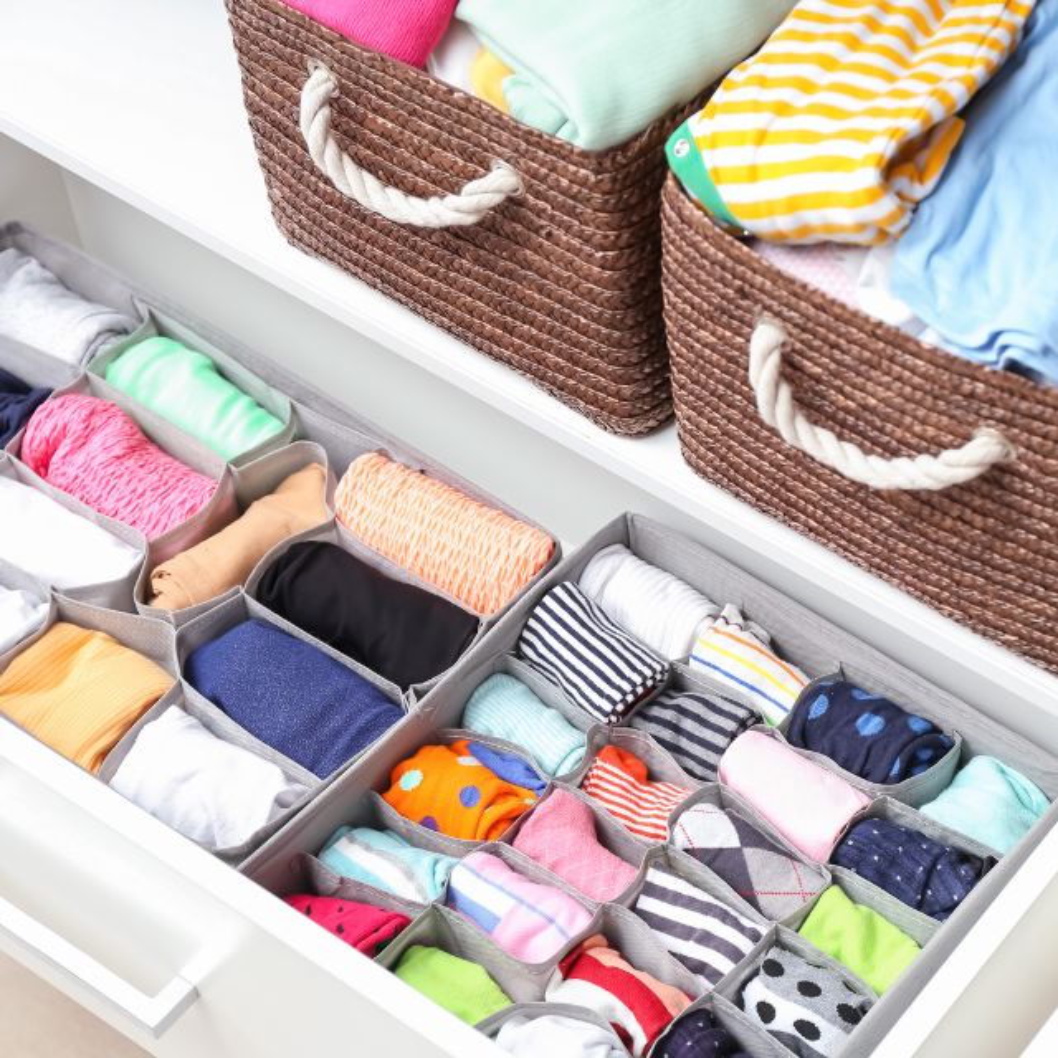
distance from camera to the beige folded clothing at (240,543) (m): 1.8
distant one of the navy blue folded garment at (366,612), the brown wicker basket at (928,397): navy blue folded garment
the green folded clothing at (192,395) z-depth (m): 1.9
the beige folded clothing at (240,543) / the navy blue folded garment at (366,612) distance (m): 0.1
